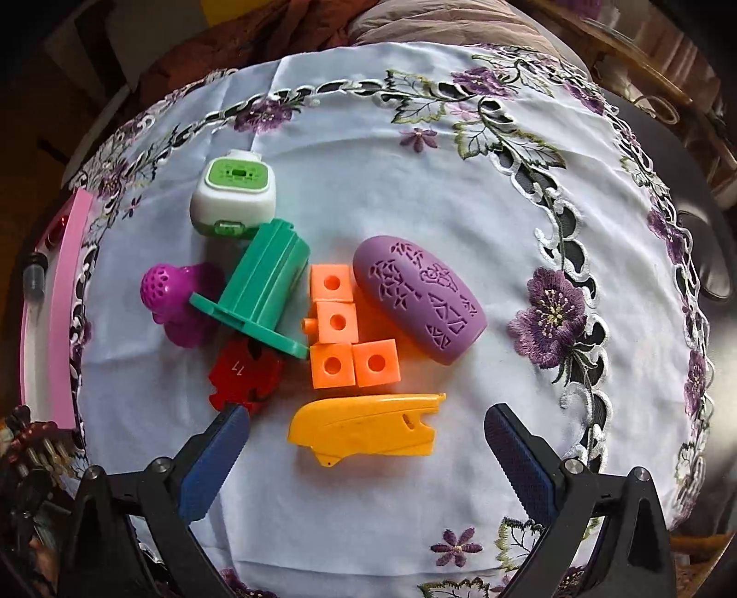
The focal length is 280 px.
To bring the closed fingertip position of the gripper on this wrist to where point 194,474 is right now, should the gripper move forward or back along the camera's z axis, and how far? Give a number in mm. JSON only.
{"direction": "back", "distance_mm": 66}

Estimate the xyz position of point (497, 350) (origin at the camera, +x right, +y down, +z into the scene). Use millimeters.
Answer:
(68, 15, 137)

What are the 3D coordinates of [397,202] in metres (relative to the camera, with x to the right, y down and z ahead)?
(0.019, -0.073, 0.161)

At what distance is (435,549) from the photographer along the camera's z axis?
0.376 ft

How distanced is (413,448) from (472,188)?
0.155 metres

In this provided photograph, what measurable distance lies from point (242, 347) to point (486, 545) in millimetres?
173

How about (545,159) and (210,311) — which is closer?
(210,311)

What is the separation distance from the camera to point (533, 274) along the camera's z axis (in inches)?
5.63

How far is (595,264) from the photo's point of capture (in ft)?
0.458

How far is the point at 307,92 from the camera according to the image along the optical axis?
193 millimetres

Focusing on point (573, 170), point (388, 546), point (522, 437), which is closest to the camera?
point (522, 437)

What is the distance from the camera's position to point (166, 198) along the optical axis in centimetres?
18.2

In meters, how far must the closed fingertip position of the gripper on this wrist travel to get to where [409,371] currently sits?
0.025

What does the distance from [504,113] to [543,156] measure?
53mm

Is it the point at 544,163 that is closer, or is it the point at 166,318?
the point at 166,318

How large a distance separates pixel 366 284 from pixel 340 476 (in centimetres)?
9.8

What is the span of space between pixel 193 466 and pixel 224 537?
0.118 m

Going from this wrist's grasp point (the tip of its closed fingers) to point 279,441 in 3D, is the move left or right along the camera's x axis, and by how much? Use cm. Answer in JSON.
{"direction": "left", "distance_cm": 4.7}

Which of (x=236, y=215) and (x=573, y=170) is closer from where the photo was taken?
(x=236, y=215)

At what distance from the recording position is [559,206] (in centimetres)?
15.1

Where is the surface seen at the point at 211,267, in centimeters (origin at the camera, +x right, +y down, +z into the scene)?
(-10.0, -3.6, 16.1)

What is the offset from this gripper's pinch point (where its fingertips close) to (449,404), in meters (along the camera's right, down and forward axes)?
(0.040, 0.005, 0.004)

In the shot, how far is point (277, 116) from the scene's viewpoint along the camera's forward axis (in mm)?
189

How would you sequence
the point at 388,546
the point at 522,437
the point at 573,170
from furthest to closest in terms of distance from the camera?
the point at 573,170, the point at 388,546, the point at 522,437

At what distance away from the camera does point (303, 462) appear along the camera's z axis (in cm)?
13.3

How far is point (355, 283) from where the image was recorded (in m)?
0.136

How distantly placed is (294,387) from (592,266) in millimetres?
199
